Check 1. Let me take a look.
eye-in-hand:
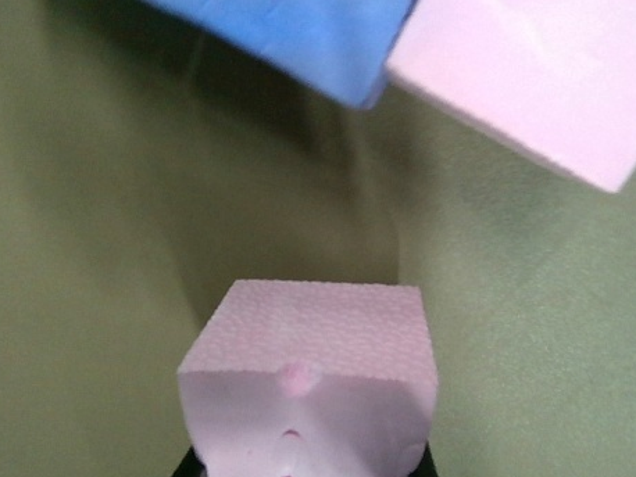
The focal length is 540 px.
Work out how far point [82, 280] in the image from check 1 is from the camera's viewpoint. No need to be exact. 209mm
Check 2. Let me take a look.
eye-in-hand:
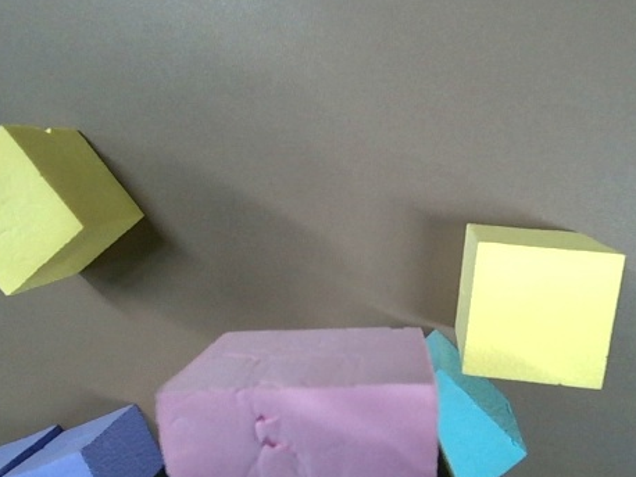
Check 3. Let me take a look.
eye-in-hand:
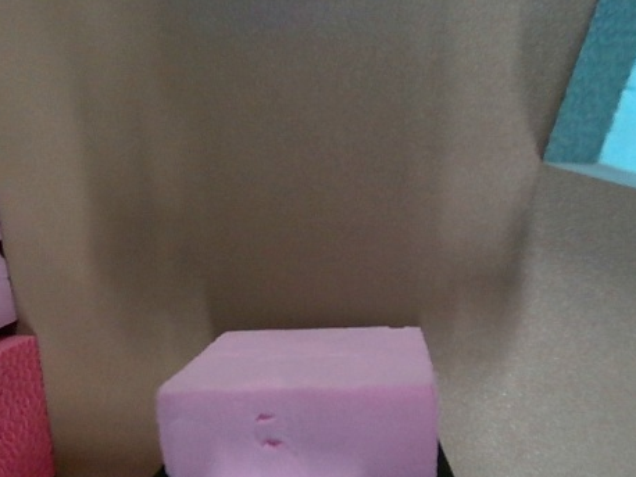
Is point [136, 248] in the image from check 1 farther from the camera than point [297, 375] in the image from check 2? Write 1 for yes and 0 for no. 1
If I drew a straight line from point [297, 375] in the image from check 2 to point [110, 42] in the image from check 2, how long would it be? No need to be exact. 260mm
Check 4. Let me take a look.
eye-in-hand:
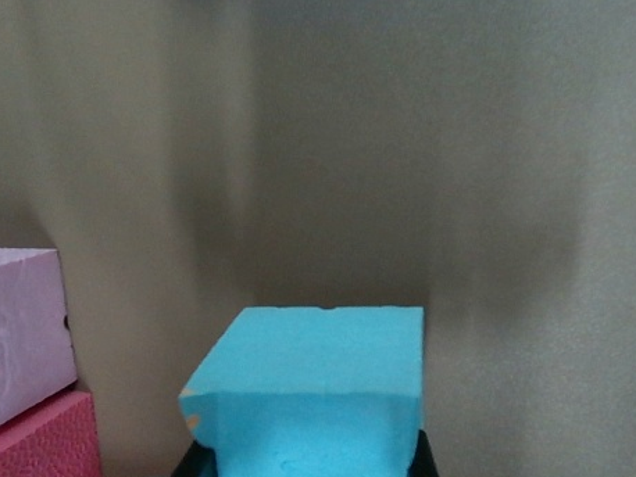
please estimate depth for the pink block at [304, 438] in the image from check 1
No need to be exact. 122mm
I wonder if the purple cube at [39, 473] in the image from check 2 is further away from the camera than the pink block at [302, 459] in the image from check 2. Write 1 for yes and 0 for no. 1
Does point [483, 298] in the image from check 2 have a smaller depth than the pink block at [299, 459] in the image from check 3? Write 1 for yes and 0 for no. 0
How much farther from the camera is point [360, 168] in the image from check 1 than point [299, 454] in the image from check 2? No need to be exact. 71mm
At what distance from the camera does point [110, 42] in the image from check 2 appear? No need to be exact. 309mm
